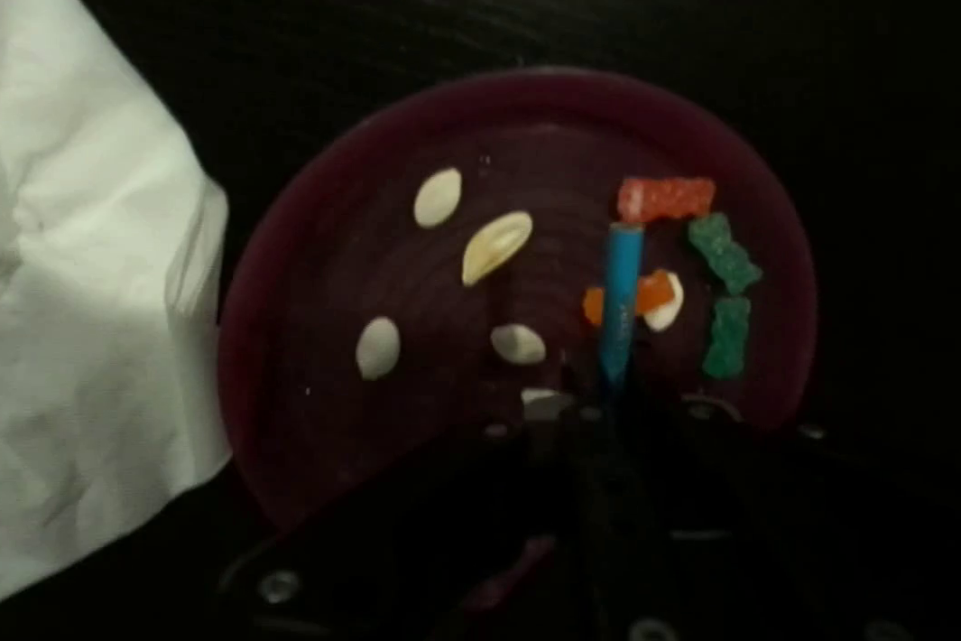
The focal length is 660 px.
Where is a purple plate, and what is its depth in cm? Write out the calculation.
Location: (544, 134)
Edge pixels: (220, 336), (796, 216)
Size in pixels = sqrt((796 - 220)^2 + (336 - 216)^2) = 588 px
Real size: about 17.5 cm
Distance = focal length * real size / size in pixels = 660 * 17.5 / 588 = 19.6 cm
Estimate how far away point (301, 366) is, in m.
0.209
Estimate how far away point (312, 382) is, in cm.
21.2
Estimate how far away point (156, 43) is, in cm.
16.9
